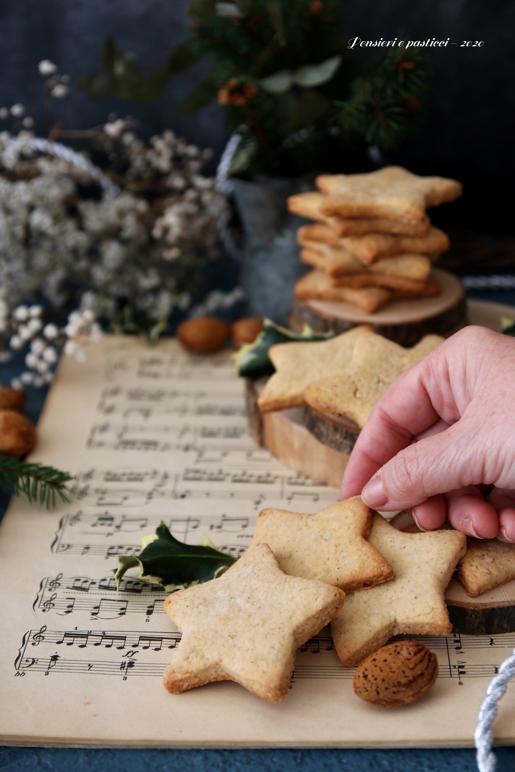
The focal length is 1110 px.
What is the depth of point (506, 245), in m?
0.722
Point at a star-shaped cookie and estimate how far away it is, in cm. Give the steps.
Pixel: (247, 626)
Endpoints: (165, 671), (330, 586)
Span in the image = sqrt((330 - 165)^2 + (671 - 586)^2) = 186 px
Real span ≈ 7.1 cm
Distance = focal length * real span / span in the image = 1110 * 7.1 / 186 = 42.4 cm
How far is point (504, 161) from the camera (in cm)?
71.0
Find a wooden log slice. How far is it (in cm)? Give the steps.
Pixel: (393, 314)
Endpoints: (289, 320), (466, 310)
Span in the image = sqrt((466 - 289)^2 + (320 - 310)^2) = 177 px
Real span ≈ 9.1 cm
Distance = focal length * real span / span in the image = 1110 * 9.1 / 177 = 57.1 cm
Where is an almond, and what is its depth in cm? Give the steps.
Pixel: (396, 674)
Endpoints: (354, 691), (436, 658)
Span in the image = sqrt((436 - 354)^2 + (691 - 658)^2) = 88 px
Real span ≈ 3.3 cm
Distance = focal length * real span / span in the image = 1110 * 3.3 / 88 = 41.6 cm
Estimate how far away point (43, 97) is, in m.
0.723
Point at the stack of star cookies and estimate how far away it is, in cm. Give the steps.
Pixel: (371, 237)
Endpoints: (296, 285), (461, 191)
Span in the image = sqrt((461 - 296)^2 + (285 - 191)^2) = 190 px
Real span ≈ 9.7 cm
Distance = focal length * real span / span in the image = 1110 * 9.7 / 190 = 56.7 cm
